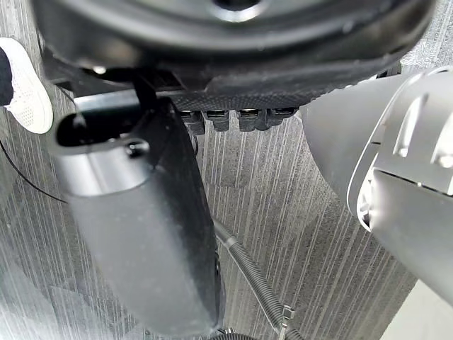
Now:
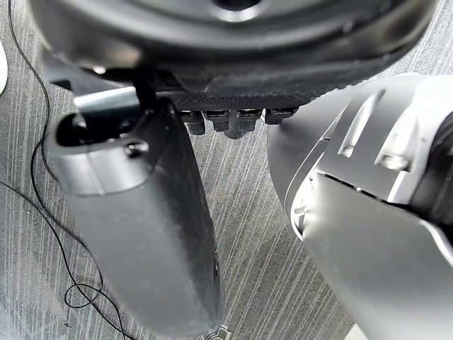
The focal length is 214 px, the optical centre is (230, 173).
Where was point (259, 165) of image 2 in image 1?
[293, 150]
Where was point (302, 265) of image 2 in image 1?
[350, 240]
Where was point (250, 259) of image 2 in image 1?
[296, 240]
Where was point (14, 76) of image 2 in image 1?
[56, 109]
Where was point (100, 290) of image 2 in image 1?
hidden
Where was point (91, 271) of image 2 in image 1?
hidden
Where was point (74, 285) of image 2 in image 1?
hidden
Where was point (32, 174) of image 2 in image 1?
hidden
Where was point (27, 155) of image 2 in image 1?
hidden
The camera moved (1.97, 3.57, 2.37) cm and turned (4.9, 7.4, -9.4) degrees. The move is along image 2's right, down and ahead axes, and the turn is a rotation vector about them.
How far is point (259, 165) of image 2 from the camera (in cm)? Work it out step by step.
Same point in image 1: (293, 150)
Lens distortion: small
Without the rotation = (293, 150) rotated by (-4.9, -7.4, 9.4) degrees = (265, 177)
Shift in y = 177 - 165 = 12 px
Pixels from centre = 177 - 173 = 4 px
Depth = (focal length * move down - pixels from centre * move ahead) / shift = (214 * 3.57 - 4 * 2.37) / 12 = (763.98 - 9.48) / 12 = 754.5 / 12 = 62.9 cm
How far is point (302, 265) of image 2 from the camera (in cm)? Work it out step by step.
Same point in image 1: (350, 240)
Lens distortion: small
Without the rotation = (350, 240) rotated by (-4.9, -7.4, 9.4) degrees = (306, 272)
Shift in y = 272 - 265 = 7 px, too small to triangulate
Estimated depth ~ 69.7 cm
